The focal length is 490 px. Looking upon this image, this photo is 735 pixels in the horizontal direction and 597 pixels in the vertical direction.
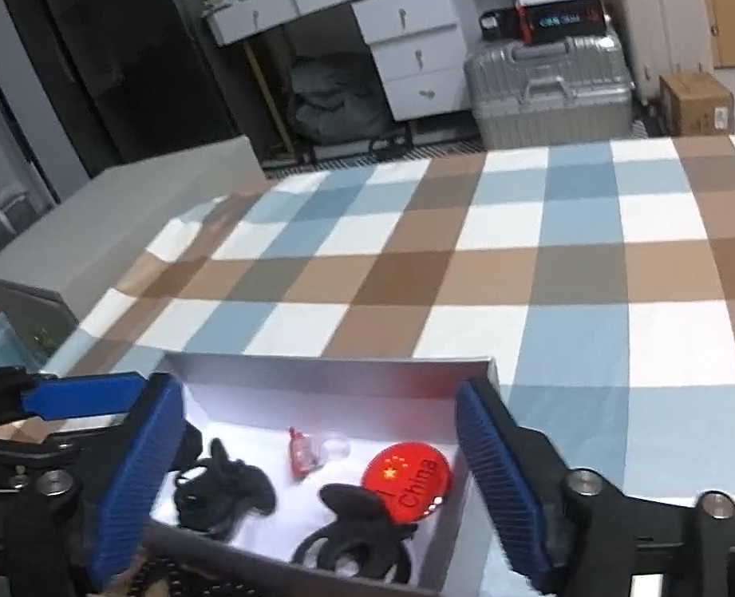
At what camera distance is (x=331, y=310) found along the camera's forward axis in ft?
1.17

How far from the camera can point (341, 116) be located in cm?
186.1

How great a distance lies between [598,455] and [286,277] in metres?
0.29

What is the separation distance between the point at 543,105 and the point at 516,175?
0.96 m

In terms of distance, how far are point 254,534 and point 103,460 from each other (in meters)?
0.17

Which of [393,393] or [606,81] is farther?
[606,81]

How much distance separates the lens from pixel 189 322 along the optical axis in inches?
15.77

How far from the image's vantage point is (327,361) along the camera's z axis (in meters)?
0.22

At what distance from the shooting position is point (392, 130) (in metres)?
1.79

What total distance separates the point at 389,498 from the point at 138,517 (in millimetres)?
151

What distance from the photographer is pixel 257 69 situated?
181.6 cm

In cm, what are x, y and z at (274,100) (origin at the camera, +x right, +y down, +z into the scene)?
(-38.9, -84.3, 196.0)

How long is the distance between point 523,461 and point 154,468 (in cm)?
7.4

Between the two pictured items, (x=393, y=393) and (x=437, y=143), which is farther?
(x=437, y=143)

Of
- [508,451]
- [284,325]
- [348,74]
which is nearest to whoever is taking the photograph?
[508,451]

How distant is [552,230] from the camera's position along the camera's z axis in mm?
346

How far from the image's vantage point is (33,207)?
4.896 ft

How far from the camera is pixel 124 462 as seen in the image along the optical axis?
80mm

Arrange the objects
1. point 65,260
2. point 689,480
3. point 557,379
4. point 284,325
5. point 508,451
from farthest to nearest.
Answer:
point 65,260
point 284,325
point 557,379
point 689,480
point 508,451

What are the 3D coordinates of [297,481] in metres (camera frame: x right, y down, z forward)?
(-0.035, 0.096, 0.243)

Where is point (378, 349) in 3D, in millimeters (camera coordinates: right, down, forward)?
(7, 32, 307)

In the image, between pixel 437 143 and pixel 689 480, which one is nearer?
pixel 689 480

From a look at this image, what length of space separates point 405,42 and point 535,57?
51.4cm
